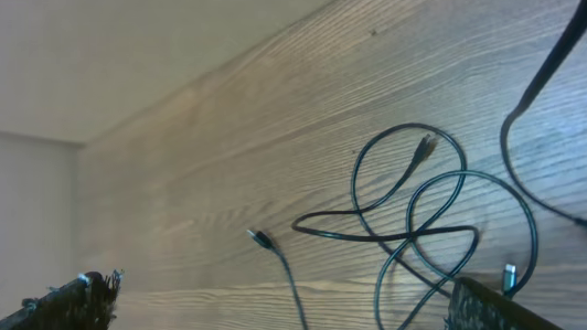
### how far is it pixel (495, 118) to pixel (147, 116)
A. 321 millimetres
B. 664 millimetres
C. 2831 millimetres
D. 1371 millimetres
B

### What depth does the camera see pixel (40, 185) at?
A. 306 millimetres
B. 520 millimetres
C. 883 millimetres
C

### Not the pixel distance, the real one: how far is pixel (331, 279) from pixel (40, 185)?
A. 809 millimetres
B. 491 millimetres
A

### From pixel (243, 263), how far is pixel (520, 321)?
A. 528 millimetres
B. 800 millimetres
A

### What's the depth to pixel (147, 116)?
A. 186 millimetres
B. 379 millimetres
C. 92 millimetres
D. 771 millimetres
D

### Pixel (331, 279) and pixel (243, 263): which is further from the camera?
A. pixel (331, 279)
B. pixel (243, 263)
B

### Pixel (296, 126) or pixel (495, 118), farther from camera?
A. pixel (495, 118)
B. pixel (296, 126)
B

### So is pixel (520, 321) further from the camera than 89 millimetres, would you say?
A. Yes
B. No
B

